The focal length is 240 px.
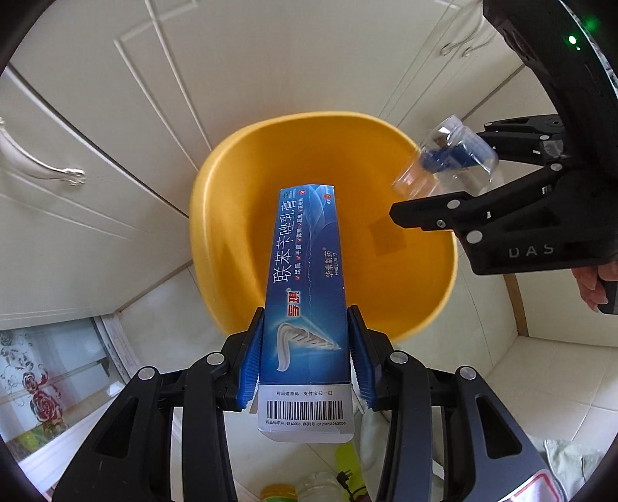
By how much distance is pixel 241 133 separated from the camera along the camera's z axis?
17.7 centimetres

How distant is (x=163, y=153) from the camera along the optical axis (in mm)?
178

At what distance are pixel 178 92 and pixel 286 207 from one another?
123 mm

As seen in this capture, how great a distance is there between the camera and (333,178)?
0.299 m

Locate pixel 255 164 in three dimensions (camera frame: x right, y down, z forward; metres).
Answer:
(-0.051, -0.088, 0.222)

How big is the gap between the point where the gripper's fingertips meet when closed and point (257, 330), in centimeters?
3.9

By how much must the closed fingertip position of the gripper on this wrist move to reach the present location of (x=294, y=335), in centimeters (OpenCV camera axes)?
(-0.5, 0.2, -3.0)

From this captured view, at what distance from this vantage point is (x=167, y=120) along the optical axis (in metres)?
0.144

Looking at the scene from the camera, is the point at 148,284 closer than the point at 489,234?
No

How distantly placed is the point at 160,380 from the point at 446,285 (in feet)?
0.717

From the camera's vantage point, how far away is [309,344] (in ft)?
0.322

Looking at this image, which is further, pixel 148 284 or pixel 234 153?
pixel 148 284

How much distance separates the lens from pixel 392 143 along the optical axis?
0.212 m

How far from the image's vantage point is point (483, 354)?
69.5cm

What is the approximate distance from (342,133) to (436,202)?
0.139 metres

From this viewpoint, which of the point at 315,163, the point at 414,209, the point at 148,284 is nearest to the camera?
the point at 414,209

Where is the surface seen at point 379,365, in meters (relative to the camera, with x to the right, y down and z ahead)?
(0.025, 0.038, 0.072)

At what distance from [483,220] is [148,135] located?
0.775 ft

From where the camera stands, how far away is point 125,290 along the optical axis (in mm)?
447

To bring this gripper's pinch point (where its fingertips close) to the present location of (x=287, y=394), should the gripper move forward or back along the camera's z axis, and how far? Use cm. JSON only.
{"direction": "back", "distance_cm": 4.5}

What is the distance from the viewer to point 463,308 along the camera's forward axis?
2.301 feet

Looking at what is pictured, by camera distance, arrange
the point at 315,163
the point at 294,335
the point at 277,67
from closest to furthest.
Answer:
the point at 294,335 < the point at 277,67 < the point at 315,163

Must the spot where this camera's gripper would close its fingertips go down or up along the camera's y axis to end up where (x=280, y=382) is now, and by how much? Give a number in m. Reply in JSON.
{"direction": "down", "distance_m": 0.019}

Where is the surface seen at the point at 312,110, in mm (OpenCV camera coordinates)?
(6, -166, 240)

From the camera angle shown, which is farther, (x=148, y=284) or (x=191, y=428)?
(x=148, y=284)

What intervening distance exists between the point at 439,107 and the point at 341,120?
376mm

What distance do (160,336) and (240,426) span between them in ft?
1.235
